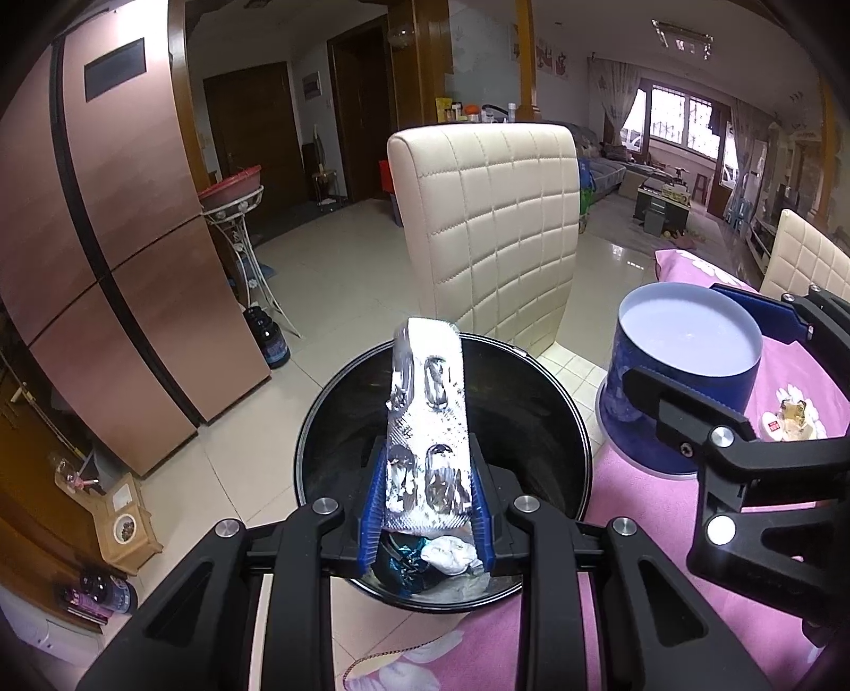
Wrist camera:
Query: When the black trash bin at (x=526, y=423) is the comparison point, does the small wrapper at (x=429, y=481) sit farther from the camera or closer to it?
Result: closer
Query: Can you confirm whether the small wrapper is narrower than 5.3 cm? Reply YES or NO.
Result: YES
